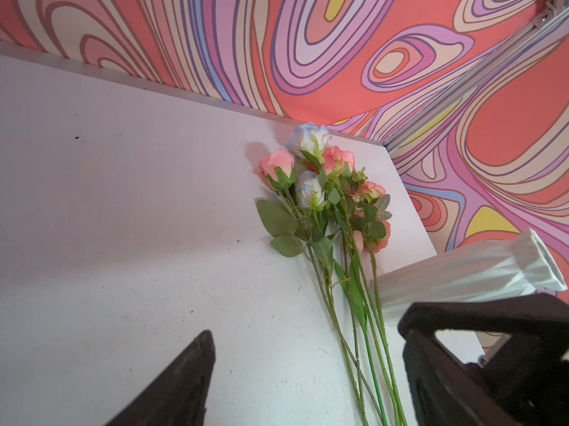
Between the spot at pixel (145,365) and the spot at pixel (476,296), what's closest to the camera? Tell me briefly. Should be the spot at pixel (145,365).
Quick check: how far is the spot at pixel (259,60) from the spot at pixel (303,167) in centimetres? Tell me briefly. About 18.3cm apart.
Hey, which is nearer the camera, the spot at pixel (303,167) or the spot at pixel (274,257)? Answer in a sentence. I'd say the spot at pixel (274,257).
Measure the spot at pixel (158,274) to the spot at pixel (274,257), straight line. (in centimetres) Tell me briefly. Looks like 14.2cm.
Depth-wise, the spot at pixel (158,274) or the spot at pixel (566,272): which comes first? Tell me briefly. Closer: the spot at pixel (158,274)
